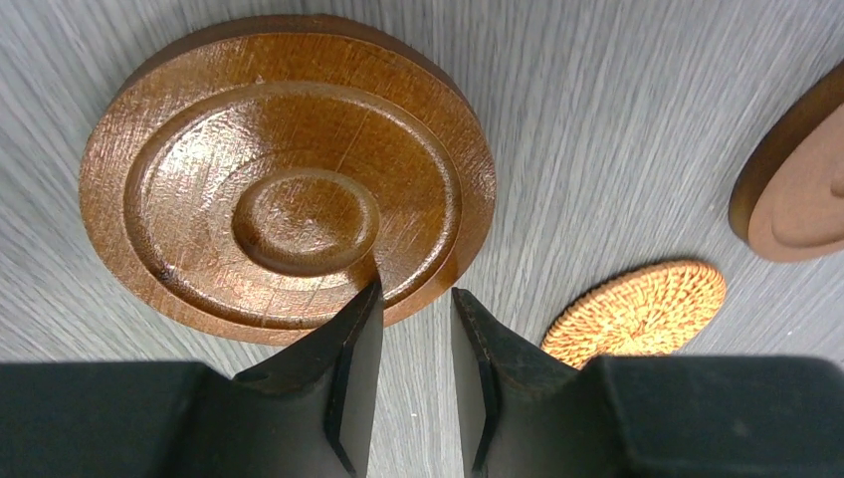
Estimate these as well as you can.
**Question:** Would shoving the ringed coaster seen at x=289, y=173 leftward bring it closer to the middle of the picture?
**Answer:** No.

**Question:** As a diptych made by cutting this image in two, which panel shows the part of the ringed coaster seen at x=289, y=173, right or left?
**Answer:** Left.

